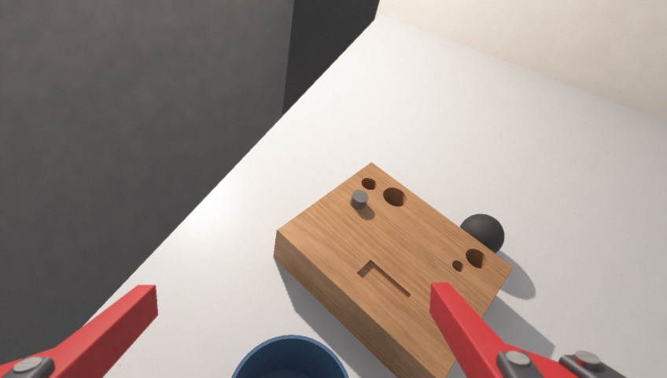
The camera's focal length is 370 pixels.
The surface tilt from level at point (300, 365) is 84 degrees.
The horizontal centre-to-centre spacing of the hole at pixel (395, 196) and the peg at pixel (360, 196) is 5 centimetres.
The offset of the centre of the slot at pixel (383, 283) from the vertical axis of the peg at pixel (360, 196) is 11 centimetres.
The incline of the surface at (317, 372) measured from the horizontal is 86 degrees.
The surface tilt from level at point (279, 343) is 89 degrees.
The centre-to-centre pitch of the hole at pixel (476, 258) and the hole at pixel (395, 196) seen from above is 12 centimetres.
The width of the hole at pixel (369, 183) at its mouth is 2 centimetres.
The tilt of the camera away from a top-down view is 43 degrees.
